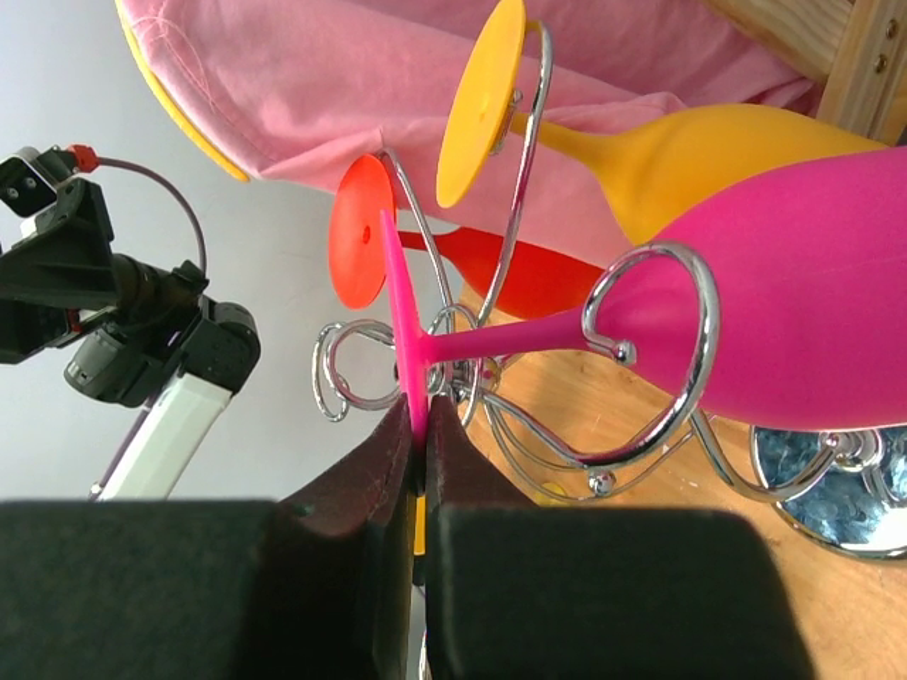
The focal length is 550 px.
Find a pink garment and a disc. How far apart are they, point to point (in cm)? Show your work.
Pink garment: pixel (301, 85), depth ≈ 26.7 cm
Disc: pixel (366, 190), depth ≈ 26.9 cm
Gap in the image plane ≈ 6.0 cm
Depth gap = 26.9 - 26.7 = 0.2 cm
Distance = √(gap in the image plane² + depth gap²) = √(6.0² + 0.2²) = 6.0 cm
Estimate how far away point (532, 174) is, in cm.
29.5
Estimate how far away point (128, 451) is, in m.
0.52
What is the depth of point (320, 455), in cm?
97.4
